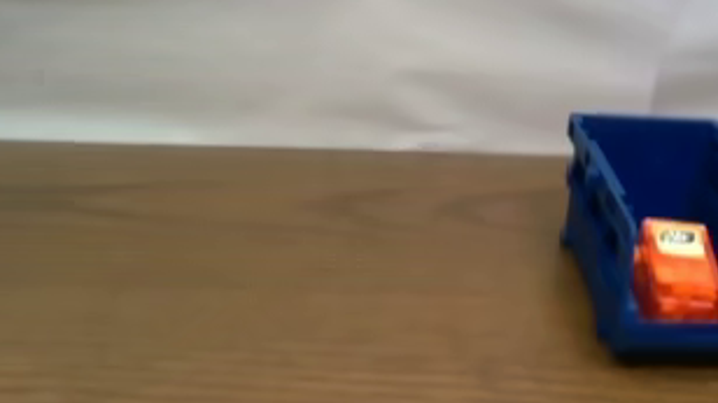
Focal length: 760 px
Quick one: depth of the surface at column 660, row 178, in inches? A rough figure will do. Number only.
19
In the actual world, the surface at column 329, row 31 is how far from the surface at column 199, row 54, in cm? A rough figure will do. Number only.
10
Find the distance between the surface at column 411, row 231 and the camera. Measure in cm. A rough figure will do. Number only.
51
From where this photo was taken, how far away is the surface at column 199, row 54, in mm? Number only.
598
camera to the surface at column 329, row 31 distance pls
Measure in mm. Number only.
583
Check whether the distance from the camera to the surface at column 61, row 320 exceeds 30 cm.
Yes.
